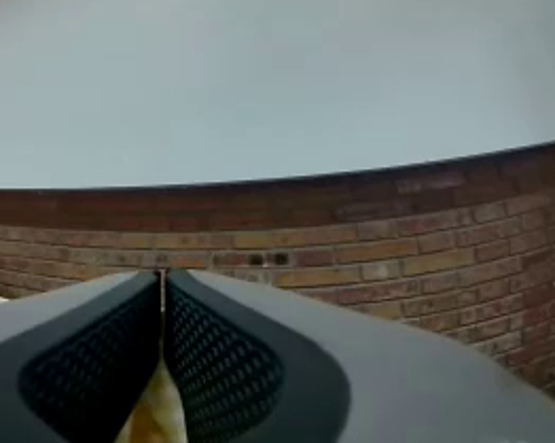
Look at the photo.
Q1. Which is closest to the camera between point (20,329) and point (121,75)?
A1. point (20,329)

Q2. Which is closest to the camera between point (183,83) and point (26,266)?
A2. point (183,83)

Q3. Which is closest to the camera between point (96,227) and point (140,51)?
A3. point (140,51)

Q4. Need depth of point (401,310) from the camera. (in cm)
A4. 102.2

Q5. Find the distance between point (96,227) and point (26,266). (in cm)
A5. 35.5

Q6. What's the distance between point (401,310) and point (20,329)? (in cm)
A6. 107.6

